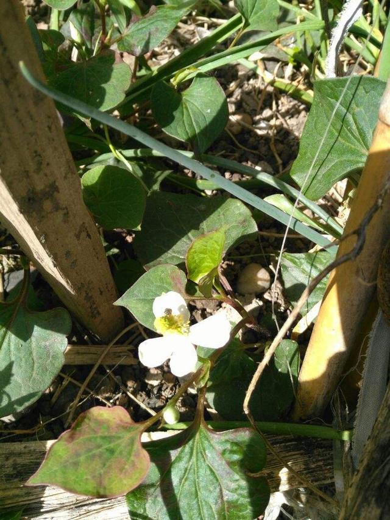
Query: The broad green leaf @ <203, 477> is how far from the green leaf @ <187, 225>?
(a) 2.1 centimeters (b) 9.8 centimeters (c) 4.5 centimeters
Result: b
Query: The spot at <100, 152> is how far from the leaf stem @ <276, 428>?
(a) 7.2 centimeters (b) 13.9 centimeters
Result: b
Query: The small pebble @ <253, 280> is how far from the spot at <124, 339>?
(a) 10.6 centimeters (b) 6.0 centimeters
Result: b
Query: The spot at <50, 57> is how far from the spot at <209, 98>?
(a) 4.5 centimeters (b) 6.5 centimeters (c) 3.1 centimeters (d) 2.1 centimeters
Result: b
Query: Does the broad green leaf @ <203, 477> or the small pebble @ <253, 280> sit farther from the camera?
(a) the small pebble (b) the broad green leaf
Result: a
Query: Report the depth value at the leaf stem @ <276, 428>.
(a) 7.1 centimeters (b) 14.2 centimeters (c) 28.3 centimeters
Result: c
